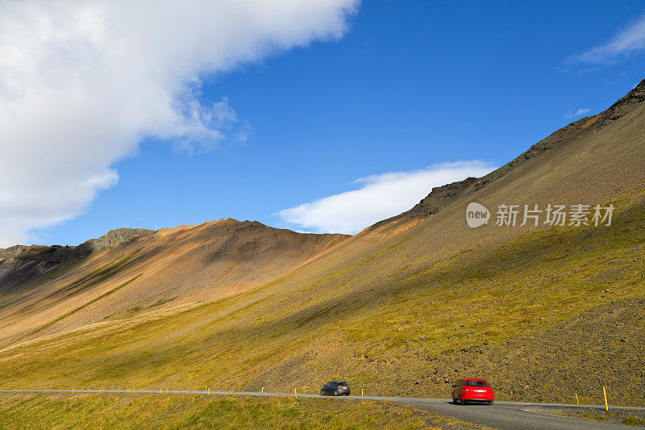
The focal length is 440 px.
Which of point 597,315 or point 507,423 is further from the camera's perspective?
point 597,315

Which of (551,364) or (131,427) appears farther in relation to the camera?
(131,427)

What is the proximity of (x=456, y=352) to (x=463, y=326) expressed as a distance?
296 inches

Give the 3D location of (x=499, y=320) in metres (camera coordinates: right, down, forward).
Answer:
(20.48, 12.22, 50.66)

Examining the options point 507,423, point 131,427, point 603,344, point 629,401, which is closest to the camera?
point 507,423

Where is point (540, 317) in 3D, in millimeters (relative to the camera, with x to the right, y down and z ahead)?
(23388, 10981, 46938)

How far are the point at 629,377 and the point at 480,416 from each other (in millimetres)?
14547

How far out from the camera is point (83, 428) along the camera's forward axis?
5284cm

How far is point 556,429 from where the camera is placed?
65.8 ft

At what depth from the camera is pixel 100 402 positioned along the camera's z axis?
5966 centimetres

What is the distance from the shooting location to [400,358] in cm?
4988

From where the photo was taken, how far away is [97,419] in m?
54.0

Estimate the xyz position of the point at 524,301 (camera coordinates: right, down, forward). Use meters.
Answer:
(24.90, 10.64, 53.97)

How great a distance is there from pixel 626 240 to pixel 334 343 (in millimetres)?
42338

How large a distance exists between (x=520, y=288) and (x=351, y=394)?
29118mm

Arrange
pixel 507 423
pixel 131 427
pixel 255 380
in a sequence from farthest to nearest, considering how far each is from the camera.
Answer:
pixel 255 380 → pixel 131 427 → pixel 507 423

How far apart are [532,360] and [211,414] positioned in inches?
1231

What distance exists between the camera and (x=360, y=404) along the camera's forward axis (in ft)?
113

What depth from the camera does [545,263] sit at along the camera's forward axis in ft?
212

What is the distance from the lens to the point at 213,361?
240ft

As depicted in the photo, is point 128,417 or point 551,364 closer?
point 551,364

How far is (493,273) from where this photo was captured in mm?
69062

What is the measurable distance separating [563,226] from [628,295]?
3787 centimetres
